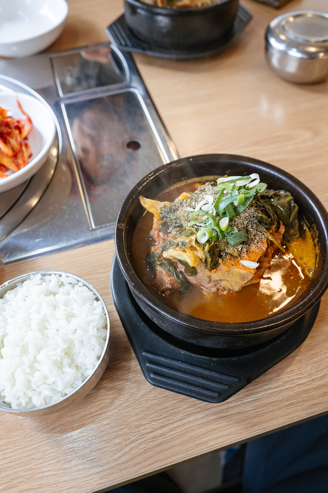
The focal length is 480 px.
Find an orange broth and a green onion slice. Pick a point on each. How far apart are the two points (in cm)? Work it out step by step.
Orange broth: pixel (249, 297), depth ≈ 43.2 cm
Green onion slice: pixel (231, 180), depth ≈ 44.1 cm
Offset across the image ≈ 10.6 cm
Depth offset = 44.1 − 43.2 = 0.9 cm
Total distance = √(offset across the image² + depth offset²) = √(10.6² + 0.9²) = 10.6 cm
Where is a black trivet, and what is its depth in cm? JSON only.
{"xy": [196, 359], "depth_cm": 41.7}
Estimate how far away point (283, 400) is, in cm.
42.3
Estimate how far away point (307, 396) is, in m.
0.424
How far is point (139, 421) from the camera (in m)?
0.415
